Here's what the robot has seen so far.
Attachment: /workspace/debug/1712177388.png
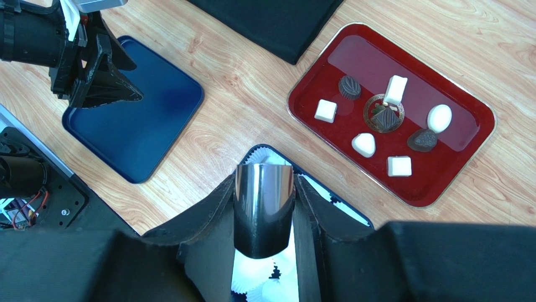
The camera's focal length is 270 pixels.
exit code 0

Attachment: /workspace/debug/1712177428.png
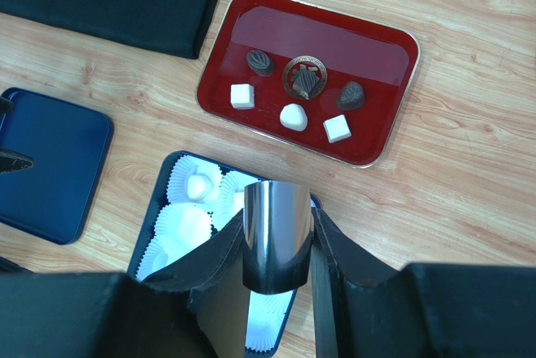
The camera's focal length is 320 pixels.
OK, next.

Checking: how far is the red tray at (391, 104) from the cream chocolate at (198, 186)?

25.0 centimetres

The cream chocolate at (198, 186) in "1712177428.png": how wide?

3.4 centimetres

